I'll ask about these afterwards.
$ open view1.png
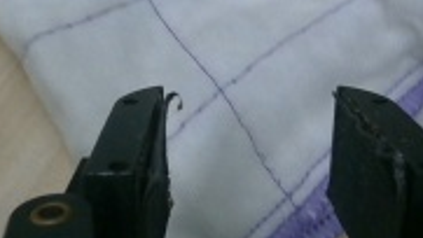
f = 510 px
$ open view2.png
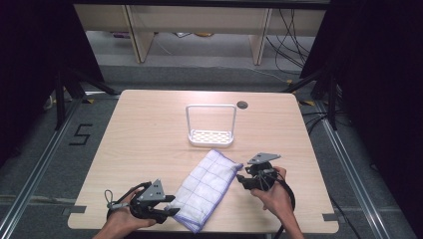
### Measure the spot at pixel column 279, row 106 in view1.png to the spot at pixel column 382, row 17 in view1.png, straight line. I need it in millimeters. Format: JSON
{"answer_mm": 54}

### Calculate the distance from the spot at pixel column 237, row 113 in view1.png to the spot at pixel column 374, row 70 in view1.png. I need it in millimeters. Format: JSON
{"answer_mm": 50}

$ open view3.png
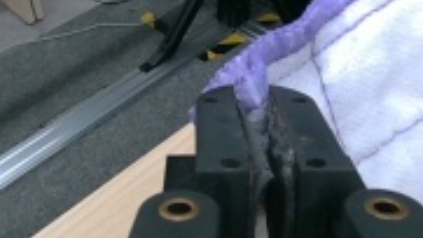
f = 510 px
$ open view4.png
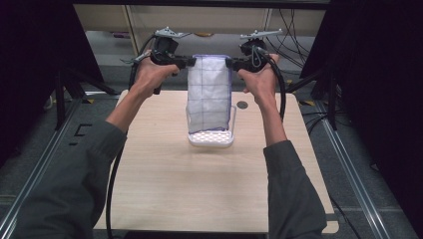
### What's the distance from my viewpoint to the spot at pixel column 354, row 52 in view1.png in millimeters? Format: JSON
{"answer_mm": 173}

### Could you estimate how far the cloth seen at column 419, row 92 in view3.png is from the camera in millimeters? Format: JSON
{"answer_mm": 123}

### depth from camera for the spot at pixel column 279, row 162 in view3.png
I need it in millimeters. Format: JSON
{"answer_mm": 86}

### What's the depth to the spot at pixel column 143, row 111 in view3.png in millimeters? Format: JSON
{"answer_mm": 1421}

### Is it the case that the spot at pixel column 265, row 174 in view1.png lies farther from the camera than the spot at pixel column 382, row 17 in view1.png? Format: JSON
{"answer": false}

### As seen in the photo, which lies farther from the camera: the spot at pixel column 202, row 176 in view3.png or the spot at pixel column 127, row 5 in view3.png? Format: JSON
{"answer": "spot at pixel column 127, row 5 in view3.png"}

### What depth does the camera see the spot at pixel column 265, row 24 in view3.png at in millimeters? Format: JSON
{"answer_mm": 1642}

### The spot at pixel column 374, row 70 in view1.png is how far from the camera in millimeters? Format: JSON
{"answer_mm": 171}

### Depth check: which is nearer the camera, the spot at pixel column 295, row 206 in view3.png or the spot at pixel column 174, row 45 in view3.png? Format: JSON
{"answer": "spot at pixel column 295, row 206 in view3.png"}

